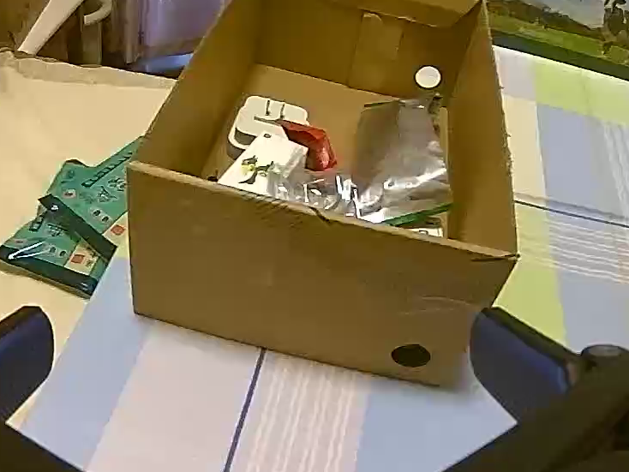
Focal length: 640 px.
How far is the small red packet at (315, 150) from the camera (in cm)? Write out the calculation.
Real size ≈ 4.3 cm
Edges: (299, 123), (328, 170)
Size in pixels = √((328 − 299)² + (170 − 123)²) = 55 px
Distance from the camera = focal length × real size / size in pixels = 640 × 4.3 / 55 = 50.0 cm
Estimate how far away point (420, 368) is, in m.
0.376
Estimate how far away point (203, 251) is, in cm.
35.2
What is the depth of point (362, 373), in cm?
39.3
